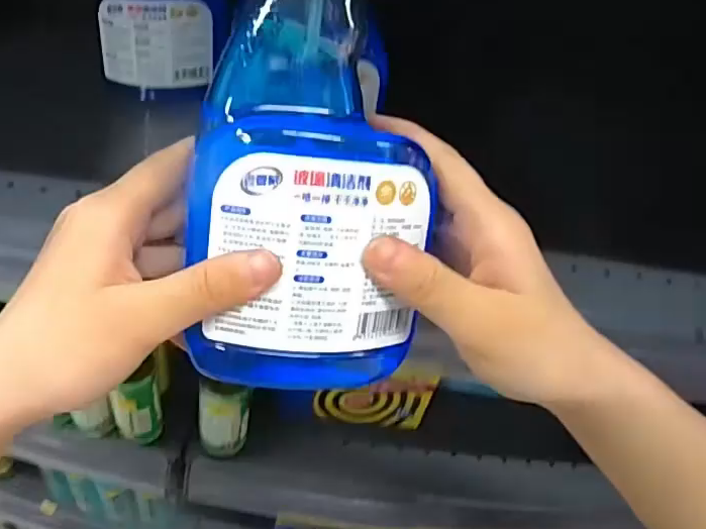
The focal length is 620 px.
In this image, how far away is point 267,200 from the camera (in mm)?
212

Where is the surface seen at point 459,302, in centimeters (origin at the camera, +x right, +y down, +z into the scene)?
(3.9, 1.4, 22.3)

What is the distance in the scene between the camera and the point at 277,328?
22.4 centimetres

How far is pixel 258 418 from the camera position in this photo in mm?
527

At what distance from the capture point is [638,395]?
0.815ft

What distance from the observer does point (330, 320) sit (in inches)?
8.96

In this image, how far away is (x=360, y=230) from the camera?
22.2 centimetres

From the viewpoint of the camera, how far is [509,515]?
541 millimetres

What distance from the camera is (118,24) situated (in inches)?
15.34

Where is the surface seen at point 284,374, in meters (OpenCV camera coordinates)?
(-0.026, 0.043, 0.241)

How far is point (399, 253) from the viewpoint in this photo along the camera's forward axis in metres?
0.22
